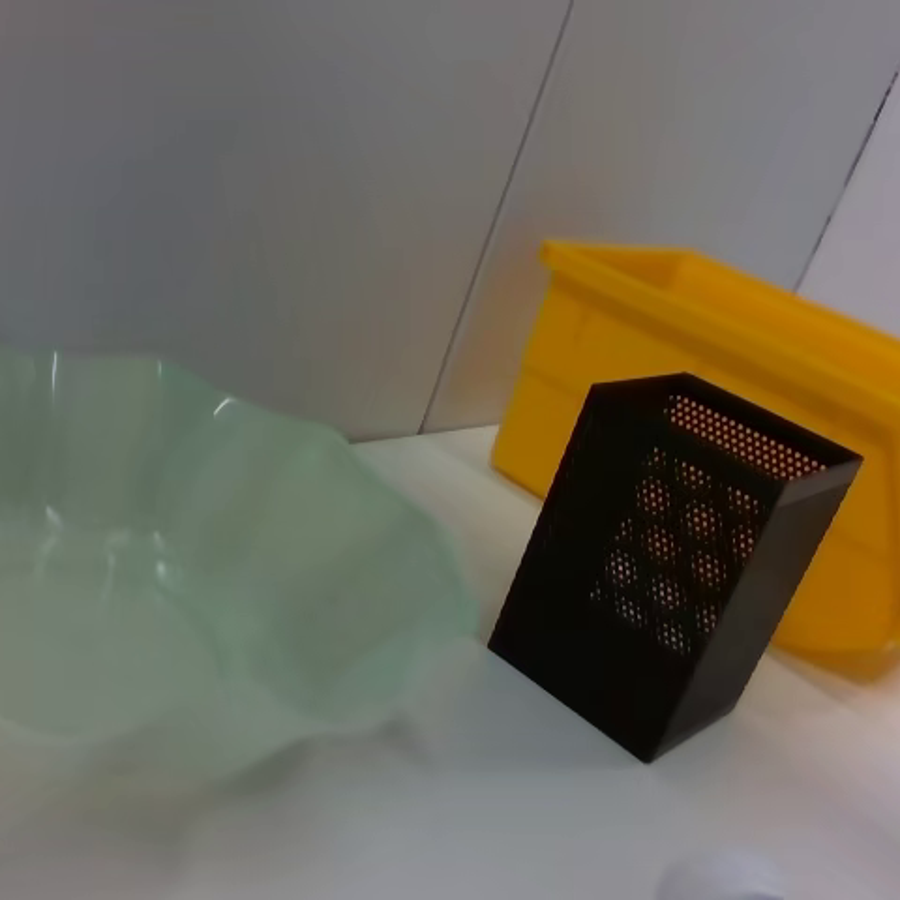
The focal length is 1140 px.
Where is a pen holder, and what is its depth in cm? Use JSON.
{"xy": [672, 563], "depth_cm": 36.7}
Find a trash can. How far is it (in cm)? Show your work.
Pixel: (747, 413)
Edges: (580, 715), (739, 398)
Apparent size = sqrt((739 - 580)^2 + (715 - 398)^2) = 355 px
True size ≈ 12.9 cm
Depth = focal length * true size / apparent size = 1140 * 12.9 / 355 = 41.4 cm
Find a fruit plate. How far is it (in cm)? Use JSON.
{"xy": [72, 602], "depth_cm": 37.0}
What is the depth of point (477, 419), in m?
0.634
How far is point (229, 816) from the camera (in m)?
0.307
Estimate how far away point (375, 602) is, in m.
0.361
